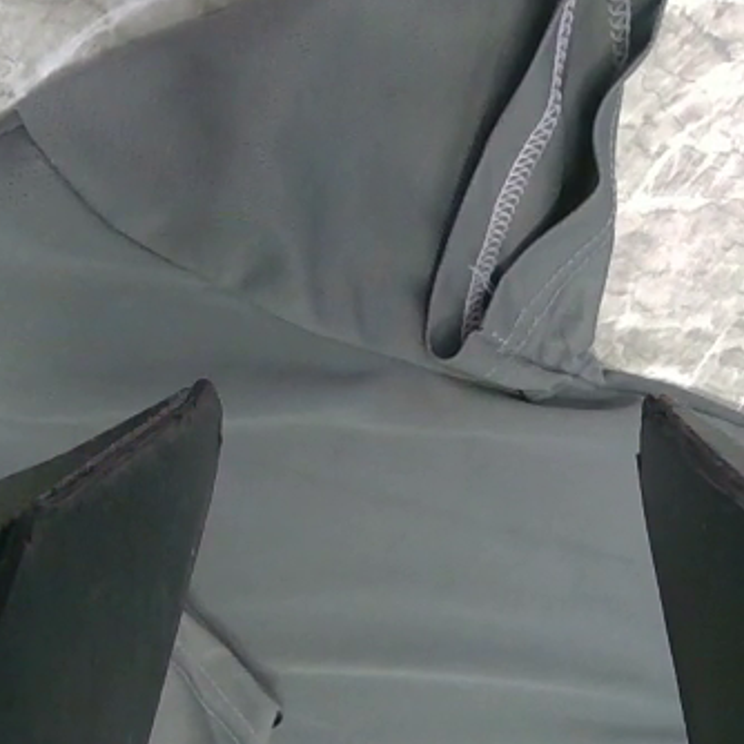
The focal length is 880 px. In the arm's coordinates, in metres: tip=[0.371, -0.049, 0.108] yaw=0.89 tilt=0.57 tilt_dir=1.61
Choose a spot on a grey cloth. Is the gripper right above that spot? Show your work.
Grey cloth: at (326, 199)
Spot straight below the gripper: (278, 204)
Error right in the image ~ 0.012 m
Error up in the image ~ -0.001 m
Image right, in the arm's axes = (cos(yaw), sin(yaw)) = (cos(0.89), sin(0.89)) = (0.629, 0.777)
Image up, in the arm's axes = (-sin(yaw), cos(yaw)) = (-0.777, 0.629)
Move = error right * image right + error up * image up = 0.012 * (0.629, 0.777) + (-0.001) * (-0.777, 0.629) = (0.008, 0.009) m
Goal = tip + move = (0.371, -0.049) + (0.008, 0.009) = (0.379, -0.040) m
Length of the move = sqrt(0.008**2 + 0.009**2) = 0.012 m
Lined up (within 0.02 m)? 0.012 < 0.02, so yes
